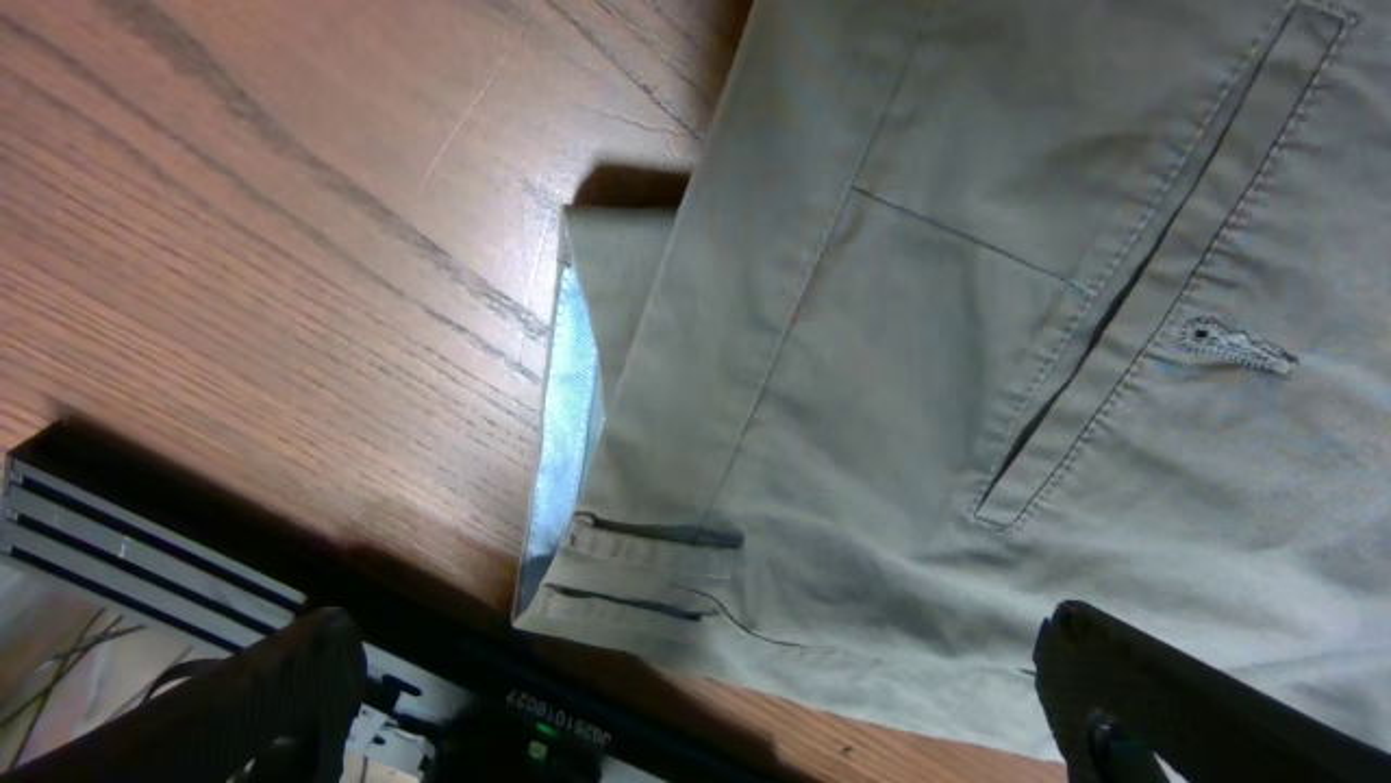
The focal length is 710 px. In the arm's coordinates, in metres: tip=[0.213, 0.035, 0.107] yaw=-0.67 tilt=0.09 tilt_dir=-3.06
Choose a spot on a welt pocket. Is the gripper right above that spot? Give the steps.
Welt pocket: pixel (1133, 327)
Where the gripper would land: (726, 308)
Offset right in the image ~ 0.109 m
Offset up in the image ~ -0.001 m
Image right, in the arm's axes = (cos(yaw), sin(yaw)) = (cos(-0.67), sin(-0.67)) = (0.784, -0.621)
Image up, in the arm's axes = (-sin(yaw), cos(yaw)) = (0.621, 0.784)
Move = offset right * image right + offset up * image up = 0.109 * (0.784, -0.621) + (-0.001) * (0.621, 0.784) = (0.085, -0.068) m
Goal = tip + move = (0.213, 0.035) + (0.085, -0.068) = (0.298, -0.033) m
Length of the move = sqrt(0.085**2 + (-0.068)**2) = 0.109 m
Lined up (within 0.02 m)? 0.109 >= 0.02, so no
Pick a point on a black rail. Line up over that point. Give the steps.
Black rail: pixel (129, 533)
Where the gripper would land: (726, 308)
Offset right in the image ~ -0.205 m
Offset up in the image ~ -0.089 m
Image right, in the arm's axes = (cos(yaw), sin(yaw)) = (cos(-0.67), sin(-0.67)) = (0.784, -0.621)
Image up, in the arm's axes = (-sin(yaw), cos(yaw)) = (0.621, 0.784)
Move = offset right * image right + offset up * image up = -0.205 * (0.784, -0.621) + (-0.089) * (0.621, 0.784) = (-0.216, 0.058) m
Goal = tip + move = (0.213, 0.035) + (-0.216, 0.058) = (-0.003, 0.093) m
Length of the move = sqrt((-0.216)**2 + 0.058**2) = 0.224 m
Lined up before the move (within 0.02 m)? 0.224 >= 0.02, so no
